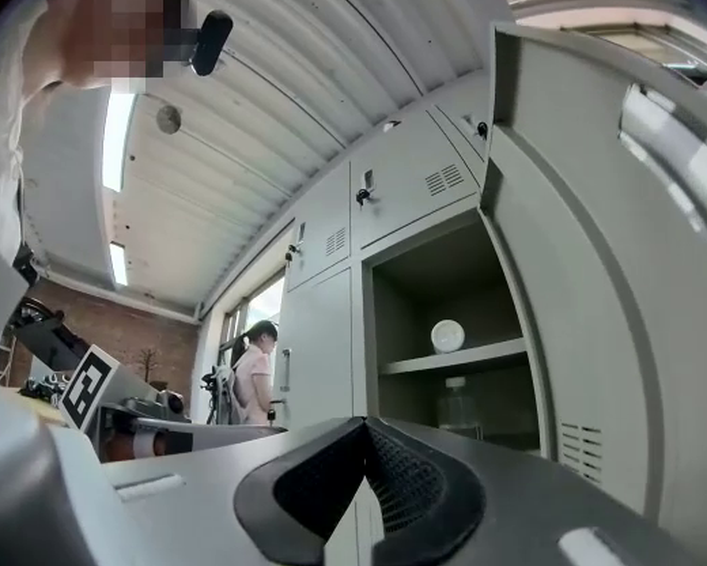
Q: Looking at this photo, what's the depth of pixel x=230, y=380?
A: Around 95.3 centimeters
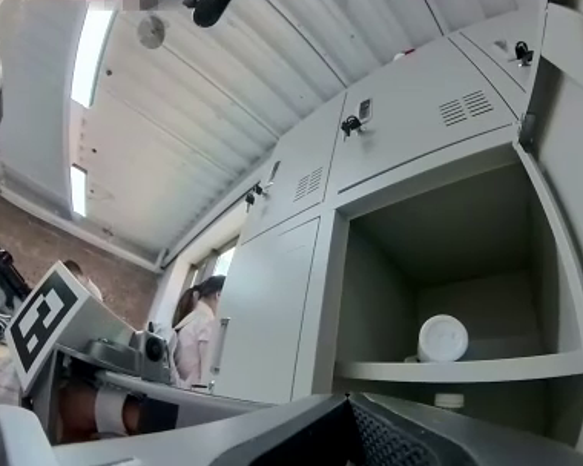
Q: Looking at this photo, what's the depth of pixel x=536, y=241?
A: Around 23.9 centimeters
